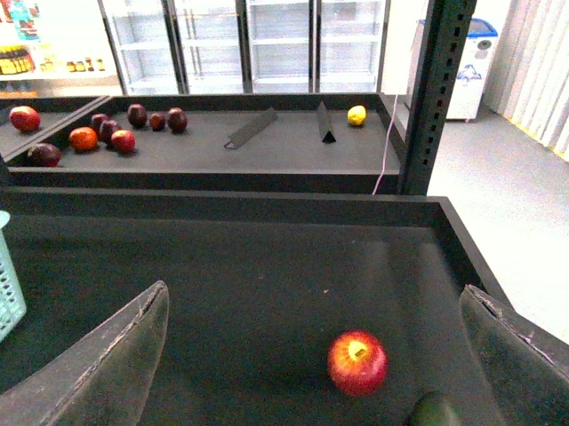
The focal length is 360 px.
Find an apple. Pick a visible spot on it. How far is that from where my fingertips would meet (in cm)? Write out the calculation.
Where the fingertips would meet: pixel (312, 296), depth ≈ 10.0 cm
Apple: pixel (357, 362), depth ≈ 45.7 cm
Forward = object depth − fingertip depth = 45.7 − 10.0 = 35.7 cm
Right of the fingertips ≈ 8.7 cm
Down from the fingertips ≈ 16.6 cm
Straight-line distance = √(forward² + right² + down²) = √(35.7² + 8.7² + 16.6²) = 40.3 cm
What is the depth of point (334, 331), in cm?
57.0
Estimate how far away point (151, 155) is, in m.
1.151
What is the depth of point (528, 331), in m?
0.078
